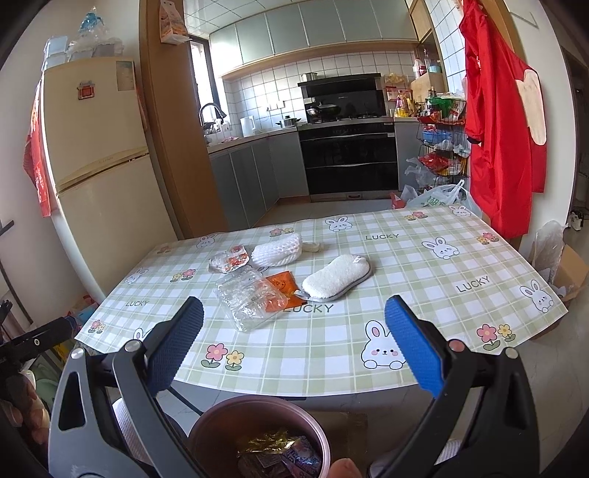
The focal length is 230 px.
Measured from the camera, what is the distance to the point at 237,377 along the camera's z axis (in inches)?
11.54

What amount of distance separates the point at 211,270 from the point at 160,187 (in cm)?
61.7

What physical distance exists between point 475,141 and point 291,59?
2259mm

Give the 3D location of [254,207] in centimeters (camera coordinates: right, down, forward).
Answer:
(-33.9, -23.2, 187.4)

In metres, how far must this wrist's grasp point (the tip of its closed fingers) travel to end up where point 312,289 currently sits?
0.308

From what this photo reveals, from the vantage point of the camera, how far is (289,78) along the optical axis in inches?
88.15

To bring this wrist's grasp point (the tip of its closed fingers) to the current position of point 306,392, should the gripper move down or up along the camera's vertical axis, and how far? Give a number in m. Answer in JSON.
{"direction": "down", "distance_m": 0.180}

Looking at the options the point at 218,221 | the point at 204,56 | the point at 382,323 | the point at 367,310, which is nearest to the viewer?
the point at 382,323

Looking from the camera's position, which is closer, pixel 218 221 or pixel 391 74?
pixel 218 221

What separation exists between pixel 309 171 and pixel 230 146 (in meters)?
0.942

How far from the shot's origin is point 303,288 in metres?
0.448

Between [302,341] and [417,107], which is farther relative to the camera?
[417,107]

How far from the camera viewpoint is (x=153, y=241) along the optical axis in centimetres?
85.4

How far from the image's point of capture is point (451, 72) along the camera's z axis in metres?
1.022

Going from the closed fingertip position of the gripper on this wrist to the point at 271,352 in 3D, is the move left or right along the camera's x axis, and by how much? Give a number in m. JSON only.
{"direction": "left", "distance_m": 0.040}

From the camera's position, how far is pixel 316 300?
0.412 m

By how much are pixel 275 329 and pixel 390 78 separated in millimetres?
2610

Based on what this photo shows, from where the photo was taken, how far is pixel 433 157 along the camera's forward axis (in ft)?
4.464

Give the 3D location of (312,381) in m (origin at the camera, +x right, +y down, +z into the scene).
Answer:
(0.025, 0.208, 0.273)

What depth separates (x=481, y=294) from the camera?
12.62 inches

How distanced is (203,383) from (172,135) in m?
1.014

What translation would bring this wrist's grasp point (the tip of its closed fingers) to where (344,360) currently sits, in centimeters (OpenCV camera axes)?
(7.1, 15.0, 16.6)

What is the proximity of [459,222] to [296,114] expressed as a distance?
240.6 cm

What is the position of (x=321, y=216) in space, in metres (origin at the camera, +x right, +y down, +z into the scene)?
(0.236, -0.168, 2.010)

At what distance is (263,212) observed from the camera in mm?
2047

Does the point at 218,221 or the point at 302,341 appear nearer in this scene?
the point at 302,341

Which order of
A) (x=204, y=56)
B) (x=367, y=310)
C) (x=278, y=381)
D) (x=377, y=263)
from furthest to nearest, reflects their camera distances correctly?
(x=204, y=56)
(x=377, y=263)
(x=367, y=310)
(x=278, y=381)
